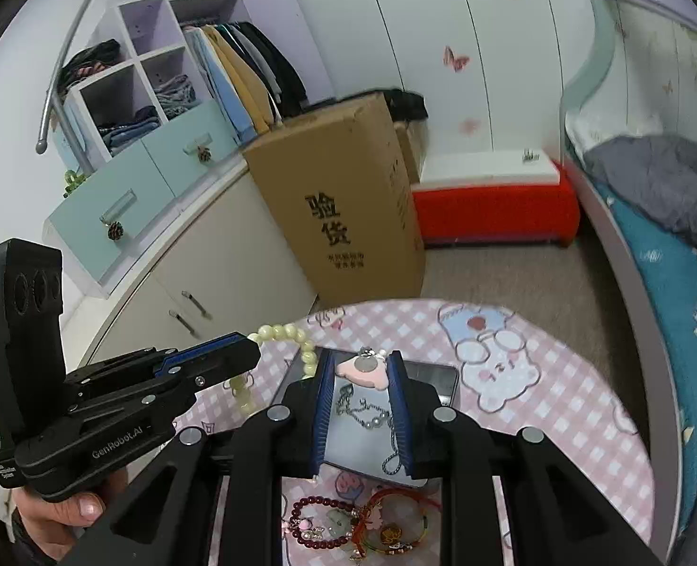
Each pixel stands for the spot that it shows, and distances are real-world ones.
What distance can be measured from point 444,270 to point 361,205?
0.599 meters

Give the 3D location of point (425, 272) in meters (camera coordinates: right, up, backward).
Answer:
(0.363, 0.052, -1.342)

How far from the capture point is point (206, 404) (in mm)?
329

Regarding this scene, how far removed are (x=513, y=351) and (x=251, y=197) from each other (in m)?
0.944

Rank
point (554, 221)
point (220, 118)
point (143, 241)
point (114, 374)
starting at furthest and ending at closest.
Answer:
point (554, 221) > point (220, 118) > point (143, 241) > point (114, 374)

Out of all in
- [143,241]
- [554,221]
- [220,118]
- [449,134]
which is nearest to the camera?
[143,241]

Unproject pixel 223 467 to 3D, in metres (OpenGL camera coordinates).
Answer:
(-0.034, -0.049, -0.061)

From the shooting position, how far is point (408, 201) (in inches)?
42.86

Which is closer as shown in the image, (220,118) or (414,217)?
(220,118)

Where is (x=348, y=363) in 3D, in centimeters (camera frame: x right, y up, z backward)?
(0.0, -3.7, -13.1)

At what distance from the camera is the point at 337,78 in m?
1.176

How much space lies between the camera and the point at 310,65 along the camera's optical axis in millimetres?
1089

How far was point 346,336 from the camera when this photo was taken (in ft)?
1.099

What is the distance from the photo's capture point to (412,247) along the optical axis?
3.698 feet

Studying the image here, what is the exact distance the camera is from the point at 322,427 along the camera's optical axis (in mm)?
83

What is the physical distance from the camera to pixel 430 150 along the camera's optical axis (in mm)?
1347

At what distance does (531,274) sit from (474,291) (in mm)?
287

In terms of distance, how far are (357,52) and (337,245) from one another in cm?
95.0

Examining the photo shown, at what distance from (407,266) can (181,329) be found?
0.792 m

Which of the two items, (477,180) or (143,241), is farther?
(477,180)

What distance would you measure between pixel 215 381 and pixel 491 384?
228mm

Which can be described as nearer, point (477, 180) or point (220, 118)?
point (220, 118)

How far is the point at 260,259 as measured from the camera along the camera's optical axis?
1.011 metres
